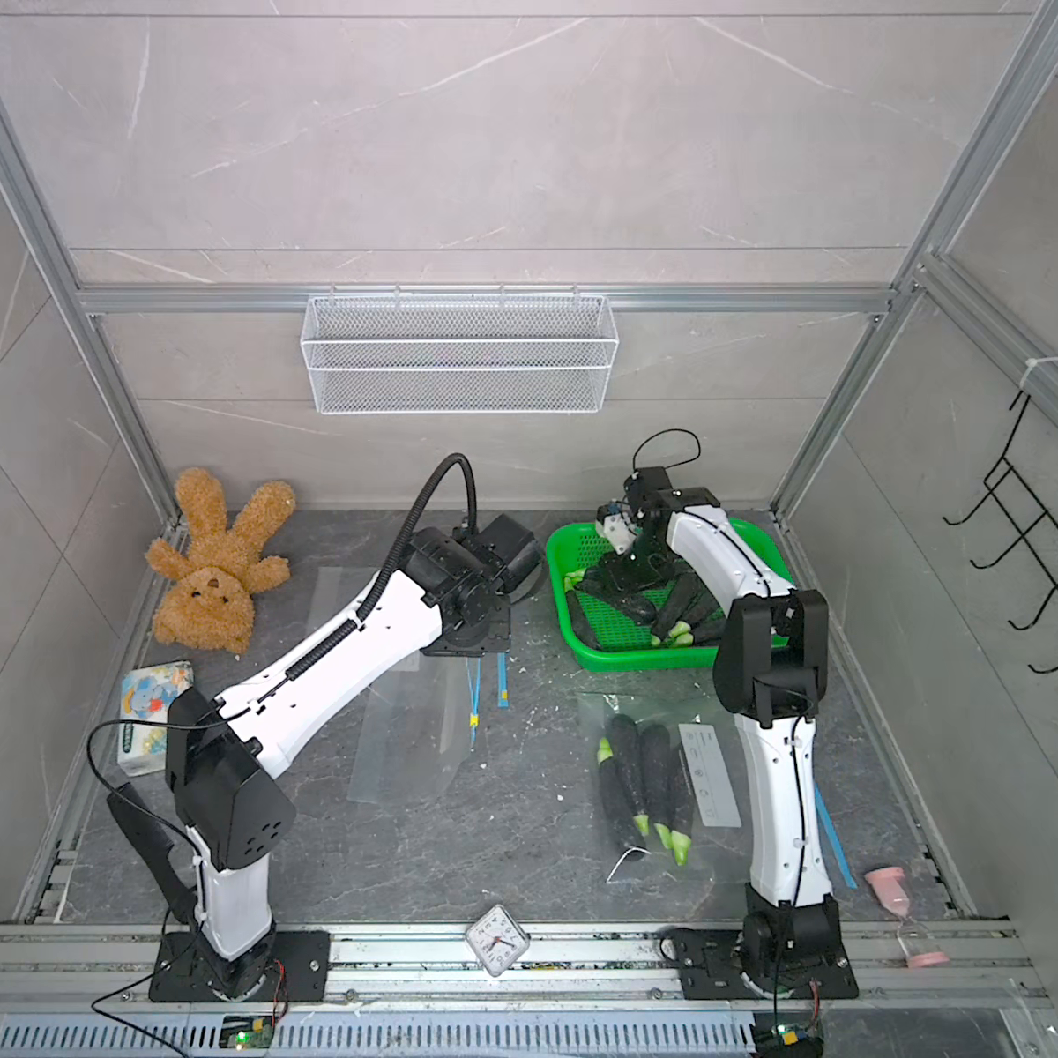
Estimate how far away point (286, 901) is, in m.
0.800
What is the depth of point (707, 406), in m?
1.099
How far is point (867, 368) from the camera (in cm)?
101.2
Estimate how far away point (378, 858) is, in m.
0.834
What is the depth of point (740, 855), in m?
0.837
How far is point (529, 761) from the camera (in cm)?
91.8
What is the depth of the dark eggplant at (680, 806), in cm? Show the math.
True size ≈ 15.2 cm
Edges: (680, 745), (680, 867)
Size in pixels = 867 - 745 = 122 px
Focal length ≈ 640 px
Distance from the camera = focal length * true size / size in pixels = 640 * 15.2 / 122 = 79.7 cm
